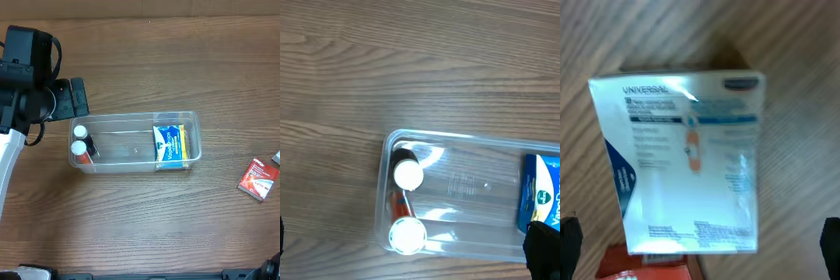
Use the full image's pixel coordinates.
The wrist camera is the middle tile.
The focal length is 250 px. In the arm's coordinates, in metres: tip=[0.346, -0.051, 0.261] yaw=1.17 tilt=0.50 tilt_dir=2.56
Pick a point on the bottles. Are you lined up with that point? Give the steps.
Bottles: pixel (408, 233)
Where the gripper would land: (384, 170)
Gap right in the image ≈ 0.012 m
Gap up in the image ≈ -0.029 m
Image right, in the arm's axes = (cos(yaw), sin(yaw)) = (cos(1.17), sin(1.17)) = (0.390, 0.921)
Image up, in the arm's axes = (-sin(yaw), cos(yaw)) = (-0.921, 0.390)
Move = gap right × image right + gap up × image up = 0.012 × (0.390, 0.921) + (-0.029) × (-0.921, 0.390) = (0.031, 0.000) m
Target = tip + move = (0.346, -0.051) + (0.031, 0.000) = (0.377, -0.051) m
Length of the move = √(0.031² + 0.000²) = 0.031 m
Lined up (within 0.02 m)? 0.031 ≥ 0.02, so no
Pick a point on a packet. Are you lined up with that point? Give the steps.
Packet: pixel (556, 193)
Where the gripper would land: (384, 170)
Gap right in the image ≈ 0.226 m
Gap up in the image ≈ -0.028 m
Image right, in the arm's axes = (cos(yaw), sin(yaw)) = (cos(1.17), sin(1.17)) = (0.390, 0.921)
Image up, in the arm's axes = (-sin(yaw), cos(yaw)) = (-0.921, 0.390)
Move = gap right × image right + gap up × image up = 0.226 × (0.390, 0.921) + (-0.028) × (-0.921, 0.390) = (0.114, 0.197) m
Target = tip + move = (0.346, -0.051) + (0.114, 0.197) = (0.460, 0.146) m
Length of the move = √(0.114² + 0.197²) = 0.228 m
Lined up (within 0.02 m)? 0.228 ≥ 0.02, so no
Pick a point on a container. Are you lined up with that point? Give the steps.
Container: pixel (465, 168)
Where the gripper would land: (384, 170)
Gap right in the image ≈ 0.118 m
Gap up in the image ≈ 0.002 m
Image right, in the arm's axes = (cos(yaw), sin(yaw)) = (cos(1.17), sin(1.17)) = (0.390, 0.921)
Image up, in the arm's axes = (-sin(yaw), cos(yaw)) = (-0.921, 0.390)
Move = gap right × image right + gap up × image up = 0.118 × (0.390, 0.921) + 0.002 × (-0.921, 0.390) = (0.044, 0.109) m
Target = tip + move = (0.346, -0.051) + (0.044, 0.109) = (0.390, 0.058) m
Length of the move = √(0.044² + 0.109²) = 0.118 m
Lined up (within 0.02 m)? 0.118 ≥ 0.02, so no
